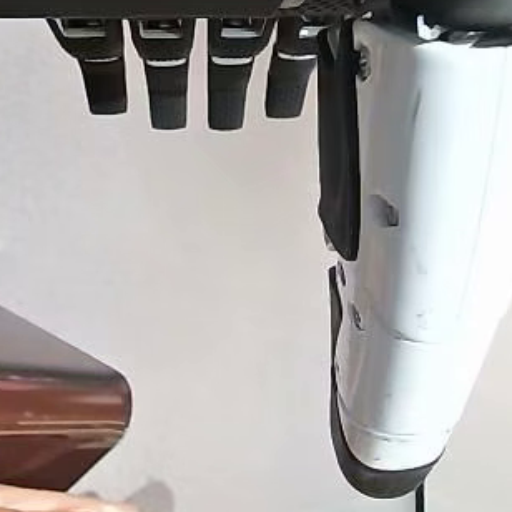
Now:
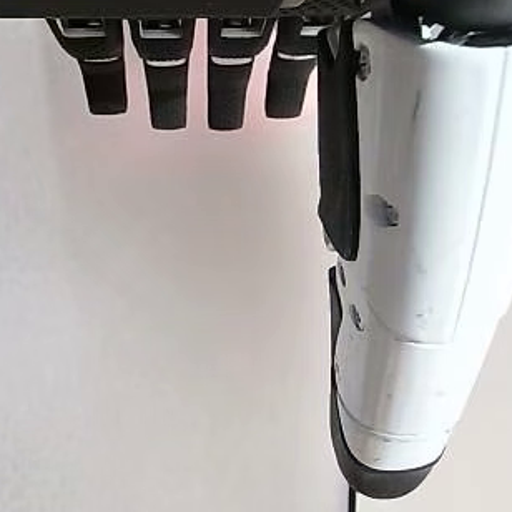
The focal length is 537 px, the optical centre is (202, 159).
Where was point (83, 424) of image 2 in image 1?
[166, 226]
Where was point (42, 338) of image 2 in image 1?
[107, 155]
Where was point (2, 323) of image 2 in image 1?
[66, 144]
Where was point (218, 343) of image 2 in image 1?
[283, 149]
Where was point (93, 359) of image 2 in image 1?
[162, 171]
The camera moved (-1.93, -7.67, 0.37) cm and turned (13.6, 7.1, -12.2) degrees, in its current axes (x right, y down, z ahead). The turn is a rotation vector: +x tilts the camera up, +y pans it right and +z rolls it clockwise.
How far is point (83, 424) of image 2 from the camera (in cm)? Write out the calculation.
In image 1: (166, 226)
Lens distortion: small
Corrected for the turn = (166, 226) rotated by (-13.6, -7.1, 12.2) degrees = (65, 346)
Shift in y = 346 - 424 = -78 px
Pixels from centre = 346 - 159 = 187 px
Depth = (focal length * move down - pixels from centre * move ahead) / shift = (537 * (-7.67) - 187 * 0.37) / (-78) = (-4118.79 - 69.19) / (-78) = -4187.98 / (-78) = 53.7 cm
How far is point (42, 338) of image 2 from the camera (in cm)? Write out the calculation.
In image 1: (107, 155)
Lens distortion: small
Corrected for the turn = (107, 155) rotated by (-13.6, -7.1, 12.2) degrees = (23, 257)
Shift in y = 257 - 338 = -81 px
Pixels from centre = 257 - 159 = 98 px
Depth = (focal length * move down - pixels from centre * move ahead) / shift = (537 * (-7.67) - 98 * 0.37) / (-81) = (-4118.79 - 36.26) / (-81) = -4155.05 / (-81) = 51.3 cm
